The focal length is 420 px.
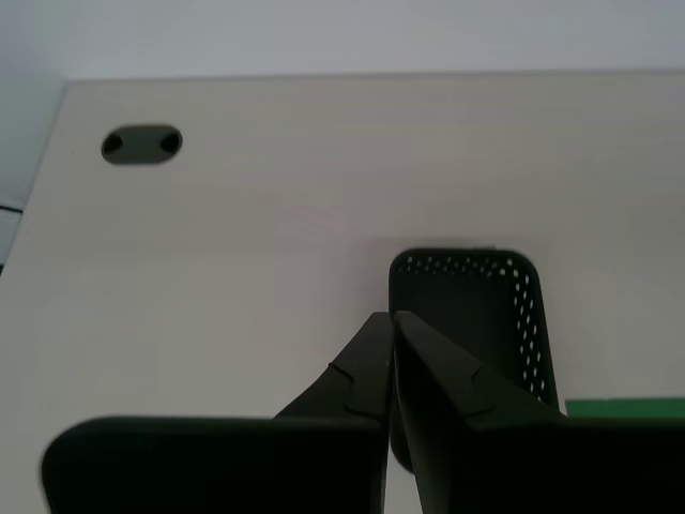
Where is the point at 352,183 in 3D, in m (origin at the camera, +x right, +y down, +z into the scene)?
(0.002, -0.090, 0.490)

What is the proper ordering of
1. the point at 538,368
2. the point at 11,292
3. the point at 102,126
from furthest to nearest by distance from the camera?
1. the point at 102,126
2. the point at 11,292
3. the point at 538,368

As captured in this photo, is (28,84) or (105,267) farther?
(28,84)

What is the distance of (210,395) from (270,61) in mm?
411

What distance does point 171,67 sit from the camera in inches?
21.23

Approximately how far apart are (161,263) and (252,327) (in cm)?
12.8

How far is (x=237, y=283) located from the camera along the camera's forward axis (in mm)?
447

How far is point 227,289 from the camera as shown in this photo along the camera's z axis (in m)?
0.444

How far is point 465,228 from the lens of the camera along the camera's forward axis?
0.465m

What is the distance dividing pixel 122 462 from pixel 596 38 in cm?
63.8

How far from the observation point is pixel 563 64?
53.9 centimetres

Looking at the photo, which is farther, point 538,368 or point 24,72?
point 24,72

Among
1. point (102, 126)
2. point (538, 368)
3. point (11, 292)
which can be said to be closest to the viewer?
point (538, 368)

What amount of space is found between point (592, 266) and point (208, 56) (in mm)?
518

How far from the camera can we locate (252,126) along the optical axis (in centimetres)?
52.4

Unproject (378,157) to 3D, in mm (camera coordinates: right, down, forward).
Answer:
(33, -124, 503)

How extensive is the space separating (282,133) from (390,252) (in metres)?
0.206

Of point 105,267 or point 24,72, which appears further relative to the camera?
point 24,72

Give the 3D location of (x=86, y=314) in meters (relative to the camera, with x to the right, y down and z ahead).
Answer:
(-0.278, 0.056, 0.437)

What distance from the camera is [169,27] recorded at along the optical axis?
1.594 feet

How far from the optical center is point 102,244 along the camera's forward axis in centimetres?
46.7

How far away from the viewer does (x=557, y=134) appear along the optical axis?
1.676ft

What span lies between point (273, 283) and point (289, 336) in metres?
0.061
